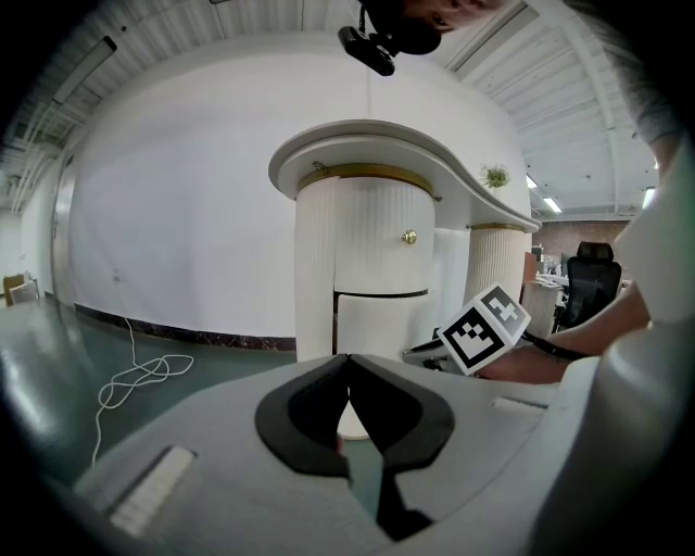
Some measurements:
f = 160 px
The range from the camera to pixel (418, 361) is 233 mm.
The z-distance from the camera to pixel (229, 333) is 781 mm.
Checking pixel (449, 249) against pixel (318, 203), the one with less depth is pixel (318, 203).
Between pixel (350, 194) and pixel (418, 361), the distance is 312 mm.
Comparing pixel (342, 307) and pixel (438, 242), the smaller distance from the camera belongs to pixel (342, 307).
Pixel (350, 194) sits 287 mm from the camera.
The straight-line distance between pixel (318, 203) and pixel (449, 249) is 946 mm.
